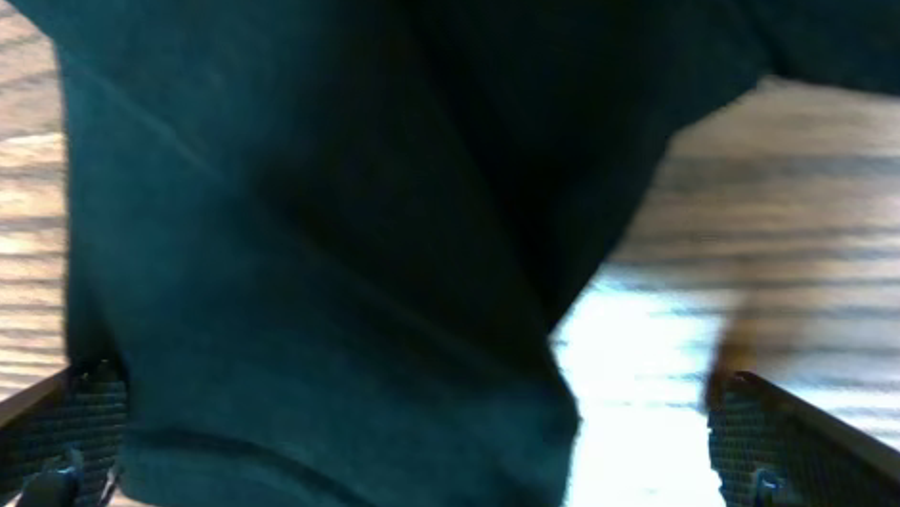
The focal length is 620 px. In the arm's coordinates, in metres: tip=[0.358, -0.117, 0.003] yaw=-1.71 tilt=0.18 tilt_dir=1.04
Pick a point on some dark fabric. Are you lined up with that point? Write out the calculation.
Dark fabric: at (396, 29)
Spot straight below the gripper: (424, 371)
Error right in the picture ≈ -0.005 m
Error up in the picture ≈ 0.054 m
Picture right, in the arm's axes = (cos(yaw), sin(yaw)) = (cos(-1.71), sin(-1.71)) = (-0.139, -0.990)
Picture up, in the arm's axes = (-sin(yaw), cos(yaw)) = (0.990, -0.139)
Move = error right * picture right + error up * picture up = -0.005 * (-0.139, -0.990) + 0.054 * (0.990, -0.139) = (0.054, -0.003) m
New position = tip + move = (0.358, -0.117) + (0.054, -0.003) = (0.412, -0.120) m
Length of the move = sqrt(0.054^2 + (-0.003)^2) = 0.054 m
Lined up (within 0.02 m)? 0.054 >= 0.02, so no
